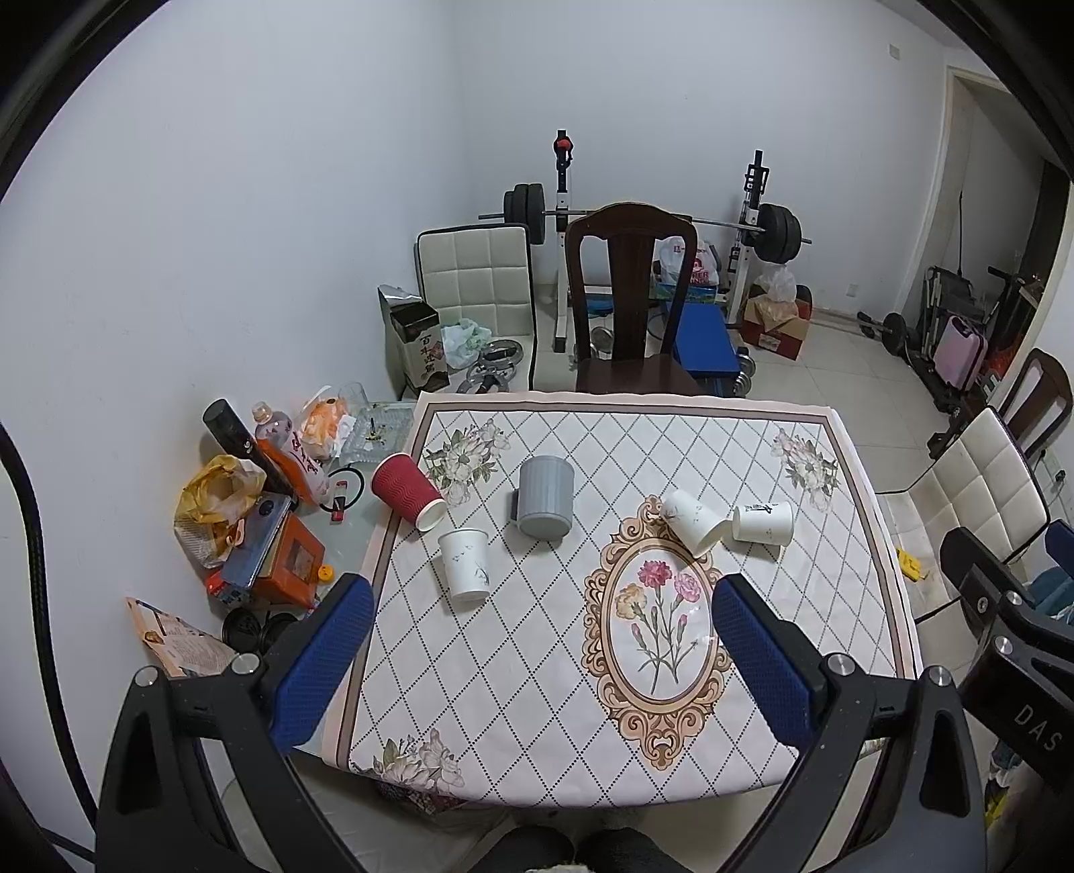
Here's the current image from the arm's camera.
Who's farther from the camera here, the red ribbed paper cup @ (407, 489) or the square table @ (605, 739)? The red ribbed paper cup.
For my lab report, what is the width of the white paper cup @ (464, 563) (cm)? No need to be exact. 6 cm.
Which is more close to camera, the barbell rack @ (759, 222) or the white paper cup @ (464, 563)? The white paper cup.
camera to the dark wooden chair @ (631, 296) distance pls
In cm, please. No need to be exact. 124 cm.
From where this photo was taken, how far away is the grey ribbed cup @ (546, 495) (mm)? 576 mm.
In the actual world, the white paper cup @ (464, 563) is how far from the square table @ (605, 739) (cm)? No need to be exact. 30 cm.
